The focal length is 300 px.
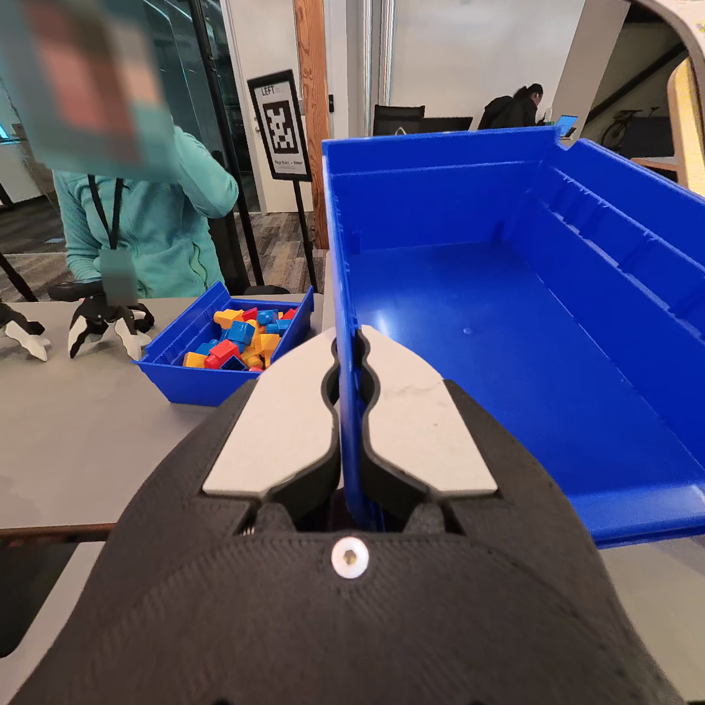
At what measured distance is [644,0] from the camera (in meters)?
0.418

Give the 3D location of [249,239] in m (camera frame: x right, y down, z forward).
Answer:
(-0.604, -0.662, 1.739)

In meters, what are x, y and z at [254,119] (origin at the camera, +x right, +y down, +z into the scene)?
(-1.114, -2.647, 3.366)

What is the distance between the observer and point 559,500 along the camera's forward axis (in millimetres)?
61

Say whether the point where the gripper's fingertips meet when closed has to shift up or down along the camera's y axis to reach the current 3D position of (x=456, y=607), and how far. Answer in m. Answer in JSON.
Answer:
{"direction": "down", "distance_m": 0.048}

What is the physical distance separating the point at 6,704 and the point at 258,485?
0.431m

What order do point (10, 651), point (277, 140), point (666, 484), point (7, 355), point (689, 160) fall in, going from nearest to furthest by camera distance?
point (666, 484) → point (10, 651) → point (689, 160) → point (7, 355) → point (277, 140)

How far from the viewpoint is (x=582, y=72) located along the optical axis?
450.0cm

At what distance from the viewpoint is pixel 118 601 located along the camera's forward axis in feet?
0.155

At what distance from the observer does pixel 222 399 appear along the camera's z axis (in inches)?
19.12

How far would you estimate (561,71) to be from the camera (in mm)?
3648

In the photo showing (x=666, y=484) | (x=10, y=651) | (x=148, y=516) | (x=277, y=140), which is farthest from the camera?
(x=277, y=140)

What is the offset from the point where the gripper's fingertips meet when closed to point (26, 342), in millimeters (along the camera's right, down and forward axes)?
(-647, -11, 445)

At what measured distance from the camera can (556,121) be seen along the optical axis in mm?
4134

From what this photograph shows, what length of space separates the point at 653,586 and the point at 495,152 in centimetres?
36.6

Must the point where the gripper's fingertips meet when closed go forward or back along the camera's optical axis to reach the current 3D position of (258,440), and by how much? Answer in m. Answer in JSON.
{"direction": "back", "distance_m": 0.069}

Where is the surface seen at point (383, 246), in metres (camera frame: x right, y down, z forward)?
(0.034, -0.116, 0.322)

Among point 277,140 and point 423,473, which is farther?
point 277,140

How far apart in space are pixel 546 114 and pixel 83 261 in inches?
209.39

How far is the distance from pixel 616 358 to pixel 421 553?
24.2cm

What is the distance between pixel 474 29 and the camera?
335.7 centimetres

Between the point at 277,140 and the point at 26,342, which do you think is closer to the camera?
the point at 26,342

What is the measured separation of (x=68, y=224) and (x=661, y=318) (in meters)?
1.262

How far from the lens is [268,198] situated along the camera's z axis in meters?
3.885

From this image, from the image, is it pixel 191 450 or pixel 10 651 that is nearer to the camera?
pixel 191 450

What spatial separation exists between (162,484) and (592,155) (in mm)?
325

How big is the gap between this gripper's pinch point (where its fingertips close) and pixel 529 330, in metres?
0.174
